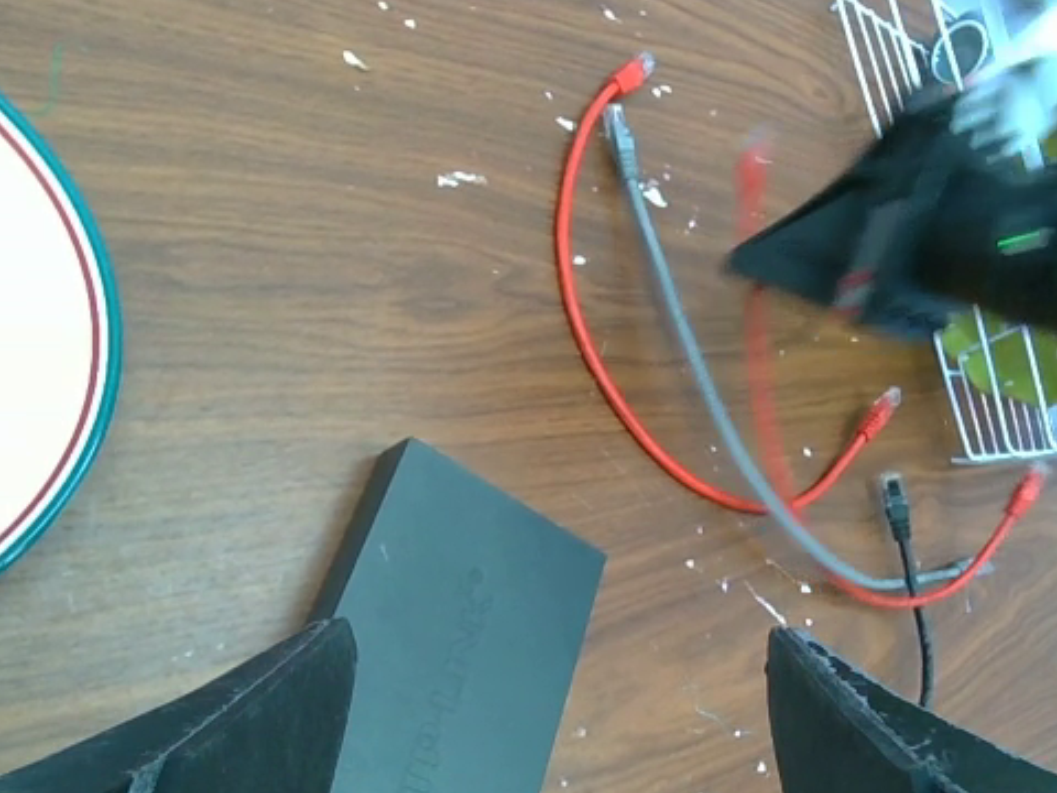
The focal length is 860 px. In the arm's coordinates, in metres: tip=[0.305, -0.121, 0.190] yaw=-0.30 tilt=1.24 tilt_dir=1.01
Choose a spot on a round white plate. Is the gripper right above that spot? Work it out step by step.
Round white plate: at (1, 283)
Spot straight below the gripper: (245, 701)
Error right in the picture ≈ -0.091 m
Error up in the picture ≈ 0.114 m
Picture right, in the arm's axes = (cos(yaw), sin(yaw)) = (cos(-0.30), sin(-0.30)) = (0.955, -0.296)
Picture up, in the arm's axes = (-sin(yaw), cos(yaw)) = (0.296, 0.955)
Move = error right * picture right + error up * picture up = -0.091 * (0.955, -0.296) + 0.114 * (0.296, 0.955) = (-0.053, 0.136) m
Goal = tip + move = (0.305, -0.121) + (-0.053, 0.136) = (0.252, 0.015) m
Length of the move = sqrt((-0.053)^2 + 0.136^2) = 0.146 m
Lined up (within 0.02 m)? 0.146 >= 0.02, so no
